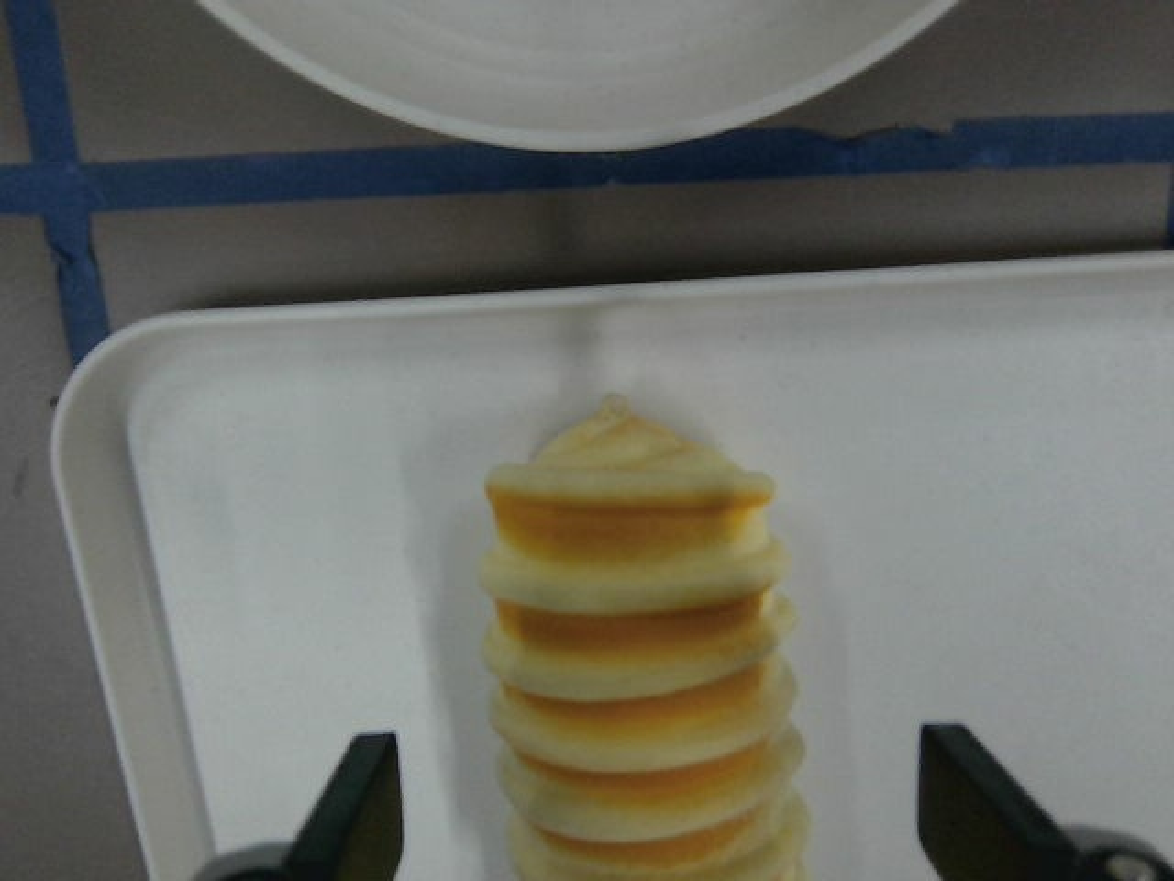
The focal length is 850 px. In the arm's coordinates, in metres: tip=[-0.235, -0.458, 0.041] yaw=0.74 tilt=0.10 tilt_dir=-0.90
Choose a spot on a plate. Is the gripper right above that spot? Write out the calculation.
Plate: at (540, 74)
Going straight down, the gripper lands at: (653, 747)
Offset right in the picture ~ -0.019 m
Offset up in the picture ~ 0.124 m
Picture right, in the arm's axes = (cos(yaw), sin(yaw)) = (cos(0.74), sin(0.74)) = (0.738, 0.674)
Picture up, in the arm's axes = (-sin(yaw), cos(yaw)) = (-0.674, 0.738)
Move = offset right * picture right + offset up * picture up = -0.019 * (0.738, 0.674) + 0.124 * (-0.674, 0.738) = (-0.098, 0.079) m
New position = tip + move = (-0.235, -0.458) + (-0.098, 0.079) = (-0.333, -0.379) m
Distance to move = sqrt((-0.098)**2 + 0.079**2) = 0.126 m
Lined up (within 0.02 m)? 0.126 >= 0.02, so no
